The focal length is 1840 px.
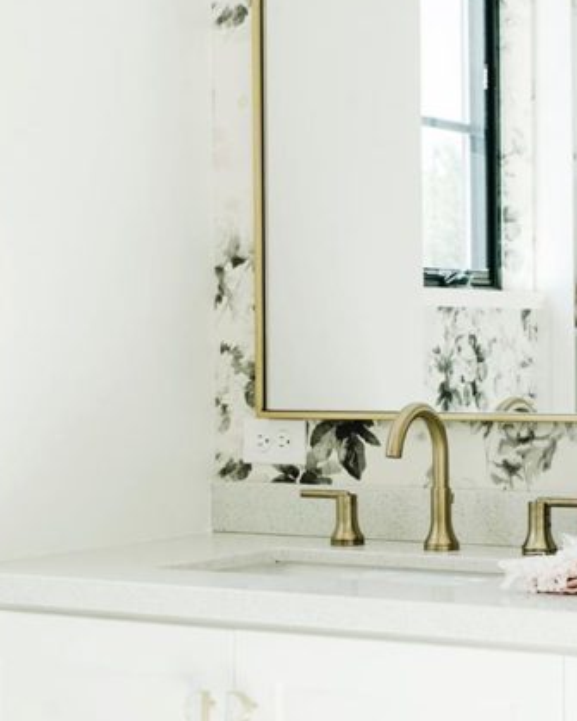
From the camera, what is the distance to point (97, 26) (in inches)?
105

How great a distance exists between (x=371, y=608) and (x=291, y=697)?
0.54 feet

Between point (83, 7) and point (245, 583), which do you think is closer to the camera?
point (245, 583)

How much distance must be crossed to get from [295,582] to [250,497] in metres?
0.68

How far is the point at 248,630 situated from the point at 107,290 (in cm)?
70

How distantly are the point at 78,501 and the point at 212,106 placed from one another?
0.69 meters

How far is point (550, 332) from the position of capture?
8.30 feet

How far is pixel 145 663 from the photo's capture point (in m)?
2.21

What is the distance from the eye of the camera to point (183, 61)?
9.30 feet

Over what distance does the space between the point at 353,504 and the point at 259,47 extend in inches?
28.2

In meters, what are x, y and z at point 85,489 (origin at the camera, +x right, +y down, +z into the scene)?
(-0.29, 0.18, 2.63)

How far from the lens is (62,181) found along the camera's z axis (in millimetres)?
2588

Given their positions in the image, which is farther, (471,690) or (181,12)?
(181,12)

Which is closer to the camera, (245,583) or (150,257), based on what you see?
(245,583)

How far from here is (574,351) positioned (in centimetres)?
251

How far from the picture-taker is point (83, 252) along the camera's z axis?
2.63m

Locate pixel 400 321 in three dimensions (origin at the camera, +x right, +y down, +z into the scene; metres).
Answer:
(0.16, -0.06, 2.68)

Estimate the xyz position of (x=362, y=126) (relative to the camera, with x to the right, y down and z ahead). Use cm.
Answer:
(11, -35, 272)

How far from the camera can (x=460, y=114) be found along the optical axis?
2597 mm

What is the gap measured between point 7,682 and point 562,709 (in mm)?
779

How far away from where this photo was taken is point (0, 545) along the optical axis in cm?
248
